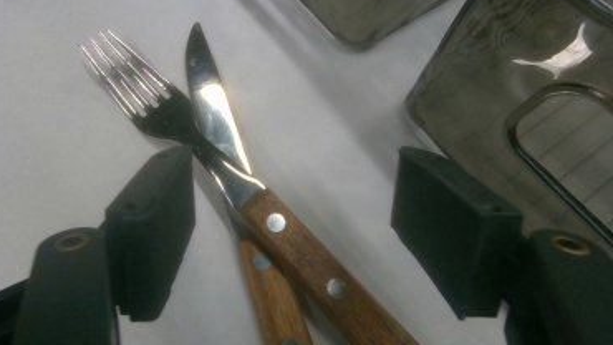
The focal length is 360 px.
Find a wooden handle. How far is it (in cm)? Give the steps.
Position in the image: (368, 324)
Endpoints: (310, 295), (341, 264)
Size in the image = √((341 − 310)² + (295 − 264)²) = 44 px
True size ≈ 1.3 cm
Depth = focal length × true size ÷ size in the image = 360 × 1.3 ÷ 44 = 10.6 cm
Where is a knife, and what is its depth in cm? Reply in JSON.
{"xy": [277, 306], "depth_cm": 11.4}
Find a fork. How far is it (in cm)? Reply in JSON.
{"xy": [151, 100], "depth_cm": 15.9}
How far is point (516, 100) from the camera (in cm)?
10.2
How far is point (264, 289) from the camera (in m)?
0.117
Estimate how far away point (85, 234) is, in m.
0.066
